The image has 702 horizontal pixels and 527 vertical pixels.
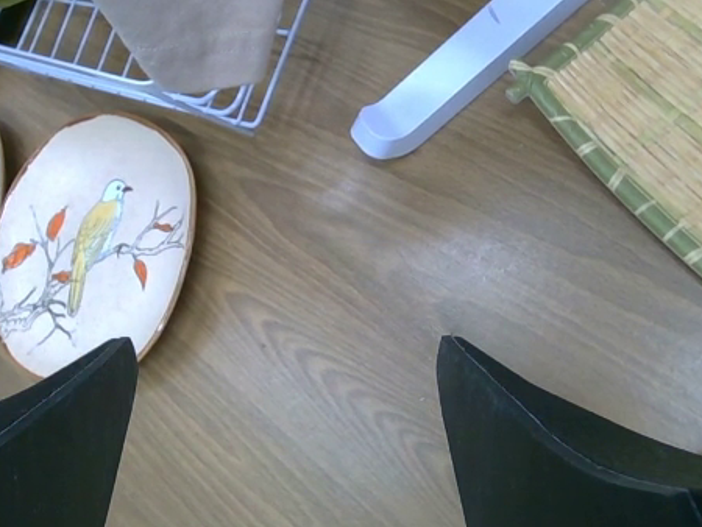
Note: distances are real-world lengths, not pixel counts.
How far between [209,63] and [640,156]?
20.4cm

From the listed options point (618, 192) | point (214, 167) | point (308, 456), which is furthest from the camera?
point (214, 167)

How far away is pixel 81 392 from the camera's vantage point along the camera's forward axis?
109mm

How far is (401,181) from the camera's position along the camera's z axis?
35.7cm

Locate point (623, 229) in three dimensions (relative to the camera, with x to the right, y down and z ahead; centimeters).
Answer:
(13.1, -1.6, 30.5)

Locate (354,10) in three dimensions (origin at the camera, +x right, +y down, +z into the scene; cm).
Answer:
(0.2, -16.3, 39.5)

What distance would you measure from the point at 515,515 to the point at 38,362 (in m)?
0.41

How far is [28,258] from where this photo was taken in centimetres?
45.6

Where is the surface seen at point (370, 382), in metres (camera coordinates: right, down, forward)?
(0.010, 0.066, 0.340)

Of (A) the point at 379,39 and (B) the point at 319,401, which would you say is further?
(A) the point at 379,39

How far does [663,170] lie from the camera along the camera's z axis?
0.968 ft

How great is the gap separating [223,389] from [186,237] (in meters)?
0.10

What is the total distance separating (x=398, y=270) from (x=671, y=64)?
0.17m

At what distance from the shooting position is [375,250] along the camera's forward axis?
35.5 centimetres

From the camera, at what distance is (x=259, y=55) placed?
26.3 cm

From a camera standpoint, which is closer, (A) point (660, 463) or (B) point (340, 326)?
(A) point (660, 463)

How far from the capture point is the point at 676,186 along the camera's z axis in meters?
0.29

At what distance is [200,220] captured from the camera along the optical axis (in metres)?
0.41

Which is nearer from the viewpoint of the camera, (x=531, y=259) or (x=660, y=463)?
(x=660, y=463)

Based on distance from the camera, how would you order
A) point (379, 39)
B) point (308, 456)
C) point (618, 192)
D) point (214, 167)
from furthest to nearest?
point (214, 167)
point (379, 39)
point (308, 456)
point (618, 192)

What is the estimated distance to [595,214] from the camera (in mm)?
312

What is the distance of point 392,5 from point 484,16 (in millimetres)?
72

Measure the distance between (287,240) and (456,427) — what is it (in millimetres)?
261
